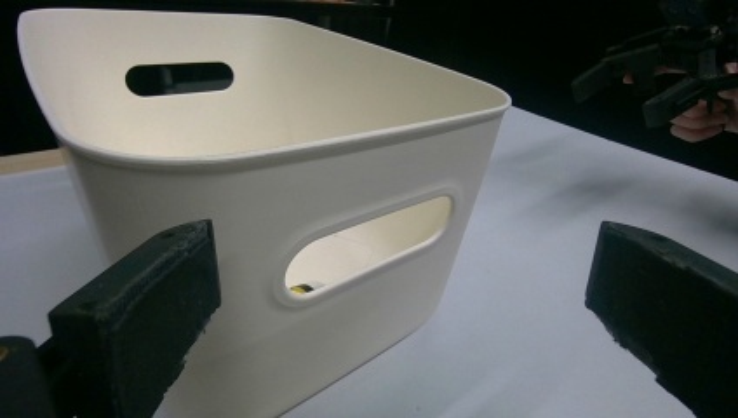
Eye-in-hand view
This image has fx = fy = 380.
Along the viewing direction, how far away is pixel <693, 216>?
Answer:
Approximately 41.7 cm.
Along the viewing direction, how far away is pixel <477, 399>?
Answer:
Approximately 20.7 cm.
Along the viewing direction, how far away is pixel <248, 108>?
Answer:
Approximately 34.7 cm.
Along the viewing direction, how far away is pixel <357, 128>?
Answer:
Approximately 28.5 cm.
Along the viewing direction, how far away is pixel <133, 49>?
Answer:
Approximately 28.0 cm.
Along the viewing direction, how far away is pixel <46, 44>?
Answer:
Approximately 23.2 cm.
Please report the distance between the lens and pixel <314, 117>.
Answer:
Its depth is about 32.4 cm.
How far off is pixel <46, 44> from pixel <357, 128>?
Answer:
It's about 20.3 cm.
